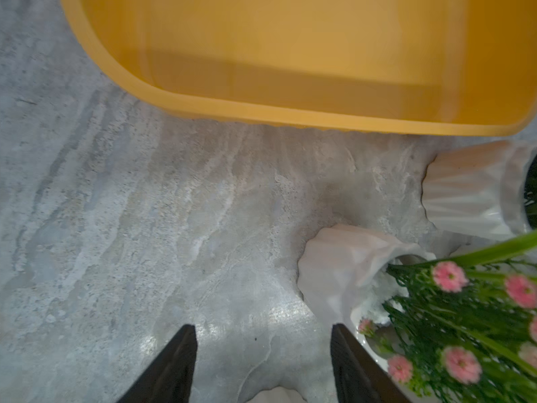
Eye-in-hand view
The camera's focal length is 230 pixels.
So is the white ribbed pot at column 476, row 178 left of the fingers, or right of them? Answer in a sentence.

Relative to the gripper, the white ribbed pot at column 476, row 178 is on the right.

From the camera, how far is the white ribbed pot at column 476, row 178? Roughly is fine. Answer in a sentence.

The white ribbed pot at column 476, row 178 lies at roughly 21cm from the camera.

